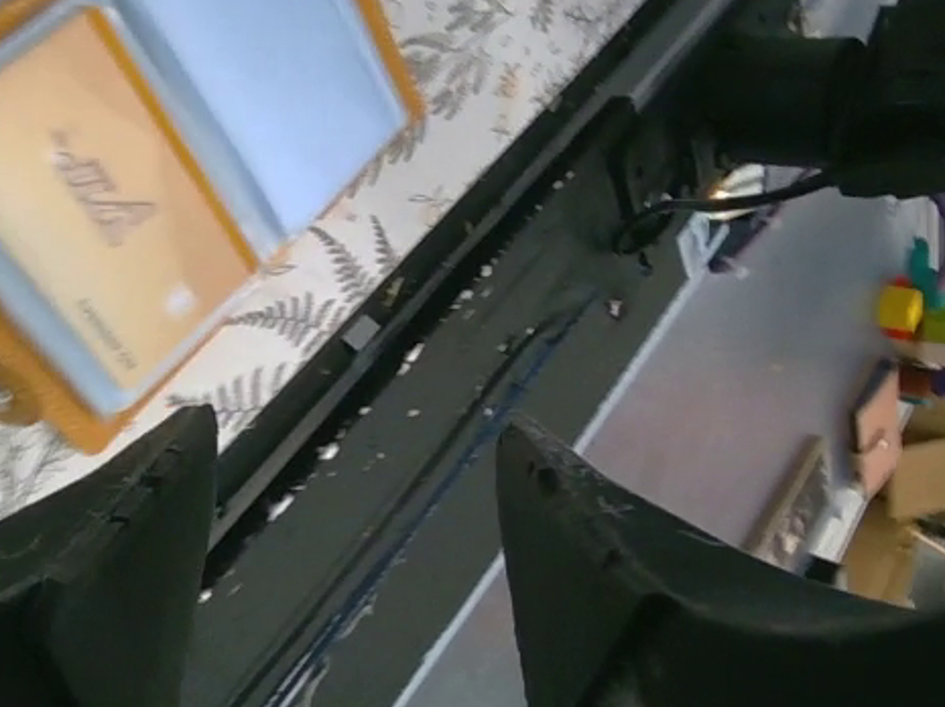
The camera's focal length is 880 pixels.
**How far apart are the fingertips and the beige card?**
4 inches

